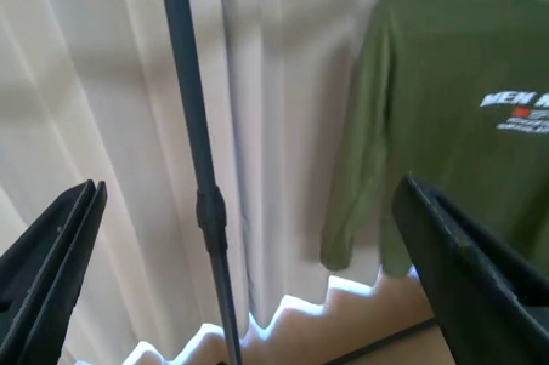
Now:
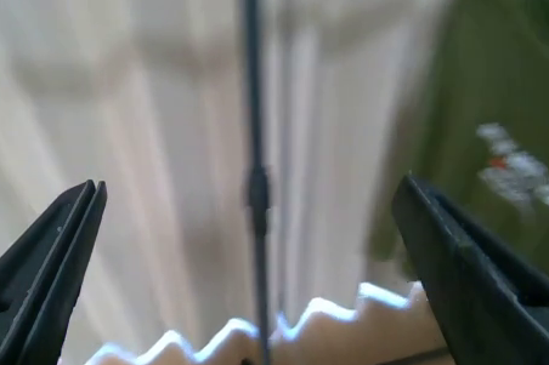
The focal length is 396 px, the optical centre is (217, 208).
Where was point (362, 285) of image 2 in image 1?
[330, 280]
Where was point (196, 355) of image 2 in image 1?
[171, 363]
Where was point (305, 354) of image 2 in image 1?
[278, 353]
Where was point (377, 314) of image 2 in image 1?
[346, 305]
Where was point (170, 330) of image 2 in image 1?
[143, 341]
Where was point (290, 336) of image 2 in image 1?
[264, 336]
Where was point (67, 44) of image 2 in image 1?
[2, 64]
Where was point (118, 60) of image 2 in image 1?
[59, 77]
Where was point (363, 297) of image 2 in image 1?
[332, 291]
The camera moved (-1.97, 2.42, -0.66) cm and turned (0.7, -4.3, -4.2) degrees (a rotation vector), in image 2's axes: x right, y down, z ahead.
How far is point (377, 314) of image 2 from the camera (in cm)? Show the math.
Match in image 1: (346, 305)
Lens distortion: small
Without the rotation = (346, 305) rotated by (-0.7, 4.3, 4.2) degrees = (372, 323)
Shift in y = 323 - 314 = 9 px, too small to triangulate
Depth by eye: about 117.9 cm
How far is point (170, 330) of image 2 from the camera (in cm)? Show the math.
Match in image 1: (143, 341)
Lens distortion: small
Without the rotation = (143, 341) rotated by (-0.7, 4.3, 4.2) degrees = (164, 340)
Shift in y = 340 - 330 = 10 px
Pixels from centre = 340 - 208 = 132 px
Depth = (focal length * move down - pixels from centre * move ahead) / shift = (396 * 2.42 - 132 * (-0.66)) / 10 = (958.32 - (-87.12)) / 10 = 1045.44 / 10 = 104.5 cm
